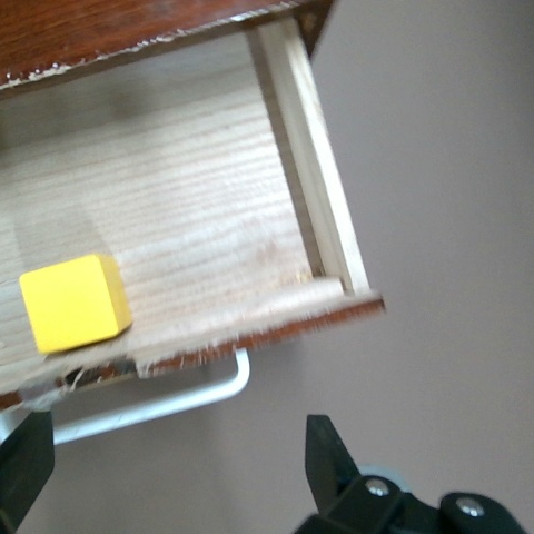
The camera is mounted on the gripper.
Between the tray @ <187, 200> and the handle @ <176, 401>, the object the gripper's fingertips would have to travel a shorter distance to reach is the handle.
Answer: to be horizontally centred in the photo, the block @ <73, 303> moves right.
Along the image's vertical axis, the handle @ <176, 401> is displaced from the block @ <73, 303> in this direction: down.
